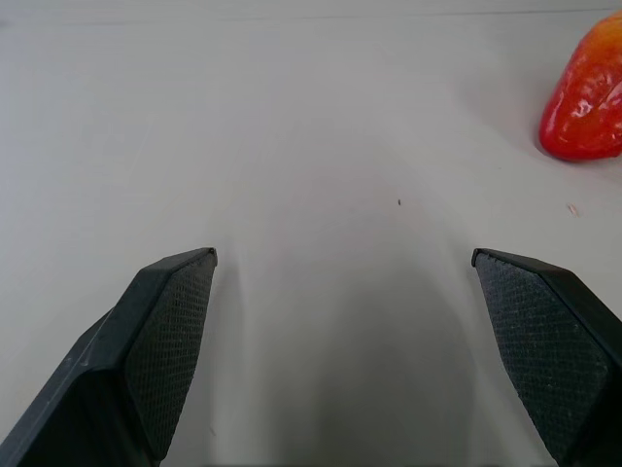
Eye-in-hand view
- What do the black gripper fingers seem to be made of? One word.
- Plastic
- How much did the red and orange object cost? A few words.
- Can't tell from the photo
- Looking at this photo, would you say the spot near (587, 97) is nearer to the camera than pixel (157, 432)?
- No.
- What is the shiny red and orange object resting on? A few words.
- A pale, smooth tabletop
